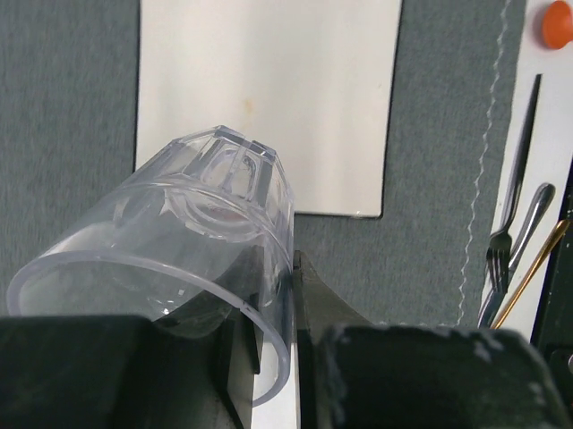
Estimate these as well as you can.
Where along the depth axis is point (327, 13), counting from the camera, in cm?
29.4 centimetres
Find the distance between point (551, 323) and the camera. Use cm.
38.4 centimetres
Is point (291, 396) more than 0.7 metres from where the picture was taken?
no
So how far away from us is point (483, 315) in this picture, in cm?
37.0 centimetres
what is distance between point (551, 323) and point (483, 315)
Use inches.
3.3 inches
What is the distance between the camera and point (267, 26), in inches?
11.5 inches
